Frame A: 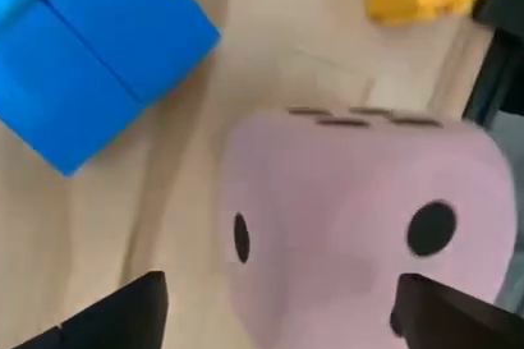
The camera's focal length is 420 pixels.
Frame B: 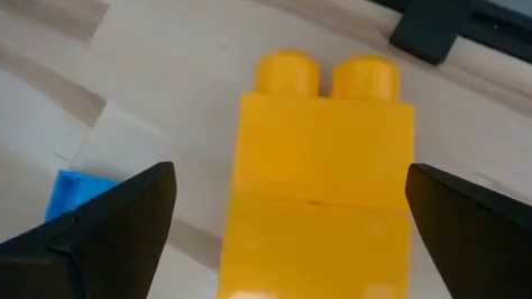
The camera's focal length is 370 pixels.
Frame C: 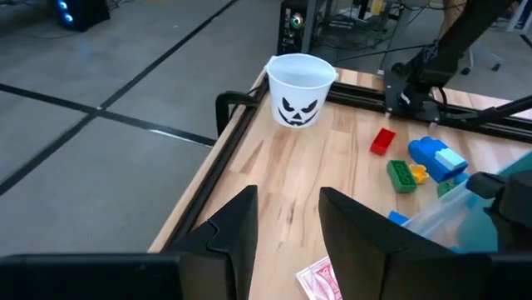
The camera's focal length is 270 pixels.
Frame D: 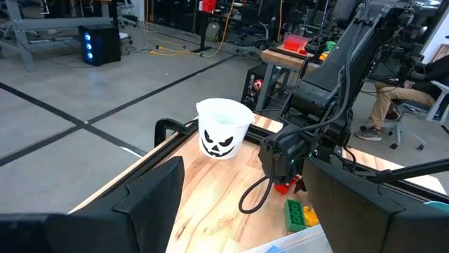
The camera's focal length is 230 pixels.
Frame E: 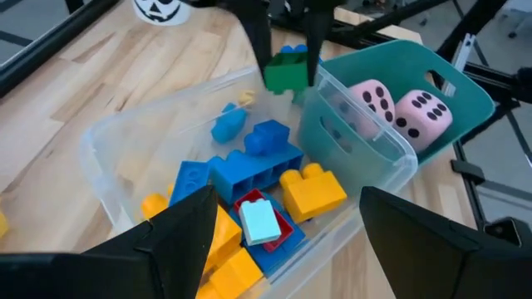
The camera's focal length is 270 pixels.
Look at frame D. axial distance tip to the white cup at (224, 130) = 41.6 centimetres
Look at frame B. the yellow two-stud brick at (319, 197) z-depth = 13.3 centimetres
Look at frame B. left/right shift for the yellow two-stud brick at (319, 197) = Right: 1.1 centimetres
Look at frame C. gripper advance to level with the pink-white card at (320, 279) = 19.0 centimetres
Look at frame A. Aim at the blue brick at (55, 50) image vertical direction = Up
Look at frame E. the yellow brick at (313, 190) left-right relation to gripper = Right
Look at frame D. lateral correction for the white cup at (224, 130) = Left: 1.6 centimetres
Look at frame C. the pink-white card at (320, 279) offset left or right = Right: 6.1 centimetres
